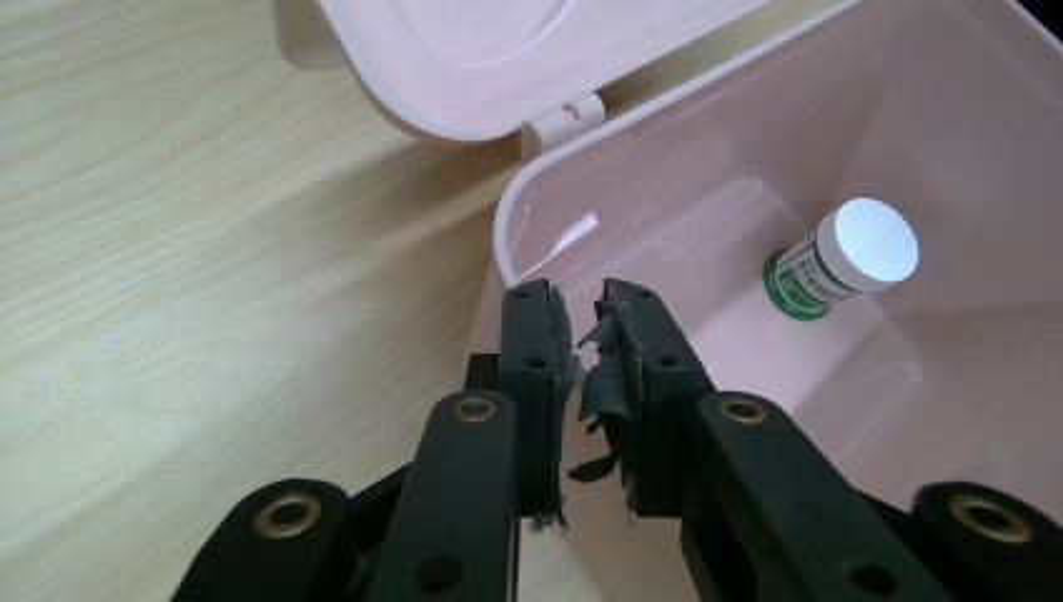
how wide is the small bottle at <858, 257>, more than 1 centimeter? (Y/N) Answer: Y.
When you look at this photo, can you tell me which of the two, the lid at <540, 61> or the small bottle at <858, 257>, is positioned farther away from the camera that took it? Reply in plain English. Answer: Looking at the lid at <540, 61> and the small bottle at <858, 257>, the one further back is the small bottle.
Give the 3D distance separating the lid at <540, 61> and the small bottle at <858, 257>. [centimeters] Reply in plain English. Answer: The estimated distance from the small bottle at <858, 257> to the lid at <540, 61> is 15.8 centimeters.
